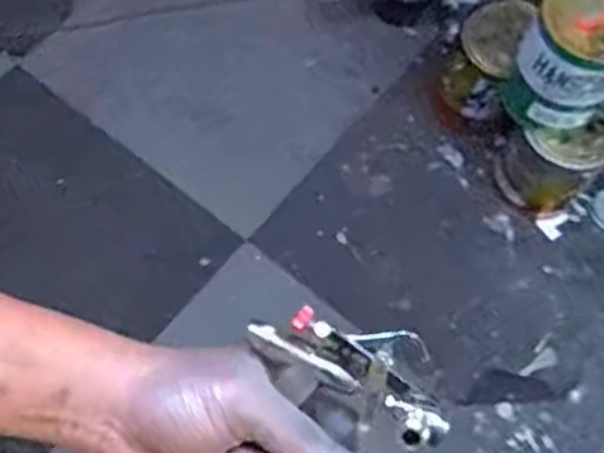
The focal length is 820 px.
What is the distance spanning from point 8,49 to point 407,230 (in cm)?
88.8

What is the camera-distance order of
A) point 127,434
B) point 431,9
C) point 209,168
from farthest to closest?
point 431,9, point 209,168, point 127,434

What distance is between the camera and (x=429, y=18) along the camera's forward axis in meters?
1.71

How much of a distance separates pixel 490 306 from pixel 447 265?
10.8cm

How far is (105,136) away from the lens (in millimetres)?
1562

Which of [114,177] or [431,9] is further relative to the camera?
[431,9]

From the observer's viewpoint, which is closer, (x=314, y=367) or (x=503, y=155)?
(x=314, y=367)

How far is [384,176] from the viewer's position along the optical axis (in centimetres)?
158.8

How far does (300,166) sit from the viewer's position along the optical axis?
158.0 cm

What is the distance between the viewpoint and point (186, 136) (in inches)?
62.08

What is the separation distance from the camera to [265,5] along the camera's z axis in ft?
5.69

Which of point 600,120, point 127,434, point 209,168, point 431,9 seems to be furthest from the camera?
point 431,9

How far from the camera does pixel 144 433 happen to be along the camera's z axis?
1.162ft

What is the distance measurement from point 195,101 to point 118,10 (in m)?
0.29

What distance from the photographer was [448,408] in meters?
1.38

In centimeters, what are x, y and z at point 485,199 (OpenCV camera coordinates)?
(34.3, -5.0, 157.7)

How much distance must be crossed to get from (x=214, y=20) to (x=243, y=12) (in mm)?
64

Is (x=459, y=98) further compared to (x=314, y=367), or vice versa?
(x=459, y=98)

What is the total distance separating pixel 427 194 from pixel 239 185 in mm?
356

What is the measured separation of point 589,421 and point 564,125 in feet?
1.65

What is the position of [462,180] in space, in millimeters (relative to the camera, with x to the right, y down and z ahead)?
(304, -87, 1596)

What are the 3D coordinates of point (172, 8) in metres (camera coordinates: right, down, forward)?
(-0.273, -0.458, 1.730)

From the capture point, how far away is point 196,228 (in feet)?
4.98
